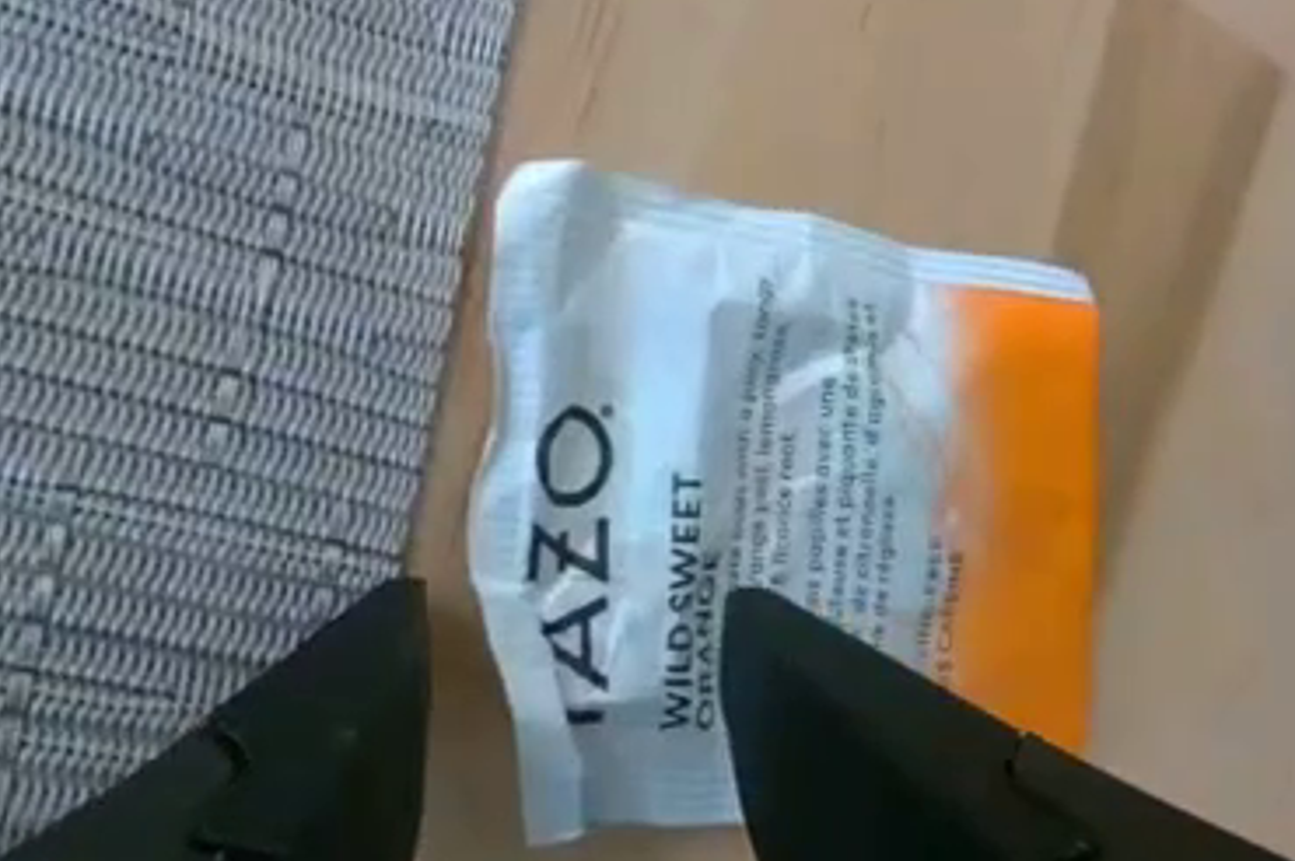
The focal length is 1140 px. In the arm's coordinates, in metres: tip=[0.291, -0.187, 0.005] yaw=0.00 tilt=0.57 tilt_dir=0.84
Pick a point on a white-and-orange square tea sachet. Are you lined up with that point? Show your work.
White-and-orange square tea sachet: pixel (782, 540)
Spot straight below the gripper: (582, 644)
Error right in the image ≈ 0.024 m
Error up in the image ≈ 0.010 m
Image right, in the arm's axes = (cos(yaw), sin(yaw)) = (cos(0.00), sin(0.00)) = (1.000, 0.000)
Image up, in the arm's axes = (-sin(yaw), cos(yaw)) = (0.000, 1.000)
Move = error right · image right + error up · image up = 0.024 · (1.000, 0.000) + 0.010 · (0.000, 1.000) = (0.024, 0.010) m
Target = tip + move = (0.291, -0.187) + (0.024, 0.010) = (0.315, -0.177) m
Distance to move = √(0.024² + 0.010²) = 0.026 m
Lined up (within 0.02 m)? 0.026 ≥ 0.02, so no
